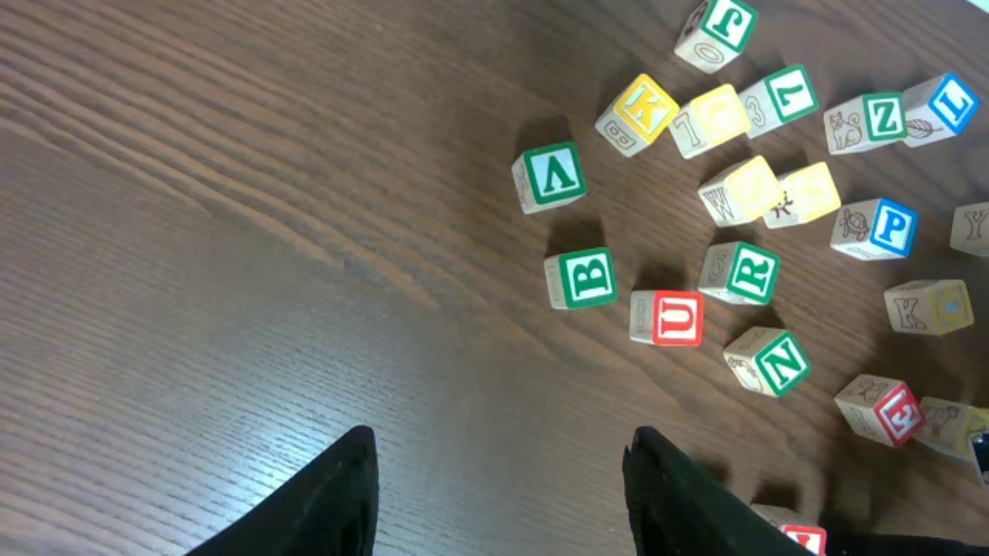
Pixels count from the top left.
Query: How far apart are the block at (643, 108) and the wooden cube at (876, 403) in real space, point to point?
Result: About 227 mm apart.
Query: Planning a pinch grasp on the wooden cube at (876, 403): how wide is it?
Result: That'd be about 40 mm.
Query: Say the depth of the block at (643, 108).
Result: Looks like 280 mm.
